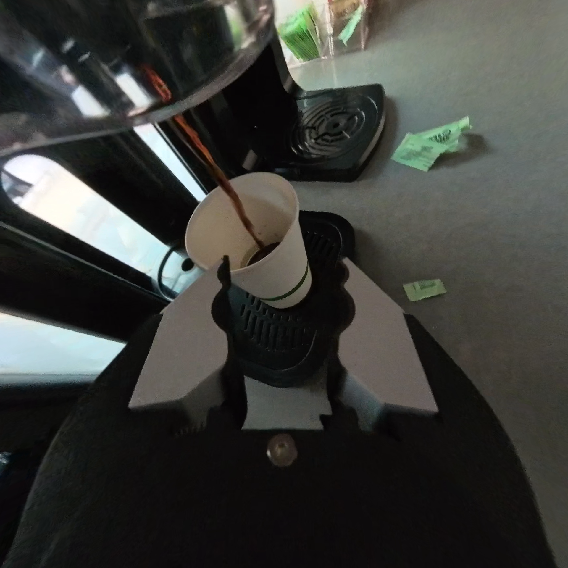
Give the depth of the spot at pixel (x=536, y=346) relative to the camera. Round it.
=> 19 cm
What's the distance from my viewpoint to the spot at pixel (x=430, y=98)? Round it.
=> 34 cm
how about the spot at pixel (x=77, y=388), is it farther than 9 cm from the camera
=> Yes
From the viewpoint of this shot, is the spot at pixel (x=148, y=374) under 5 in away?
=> Yes
